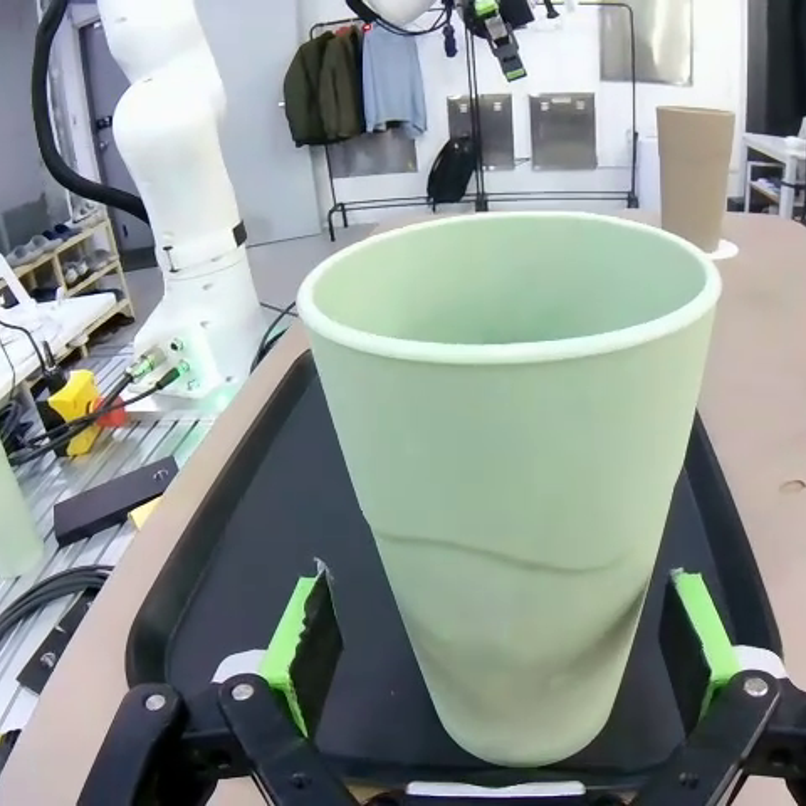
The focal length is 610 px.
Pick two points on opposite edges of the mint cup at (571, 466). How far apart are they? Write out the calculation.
Physical size ≈ 6.9 cm
Endpoints: (371, 528), (689, 430)
Apparent size = sqrt((689 - 371)^2 + (528 - 430)^2) = 333 px
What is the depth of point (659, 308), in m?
0.140
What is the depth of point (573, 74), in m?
3.240
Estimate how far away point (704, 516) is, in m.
0.274
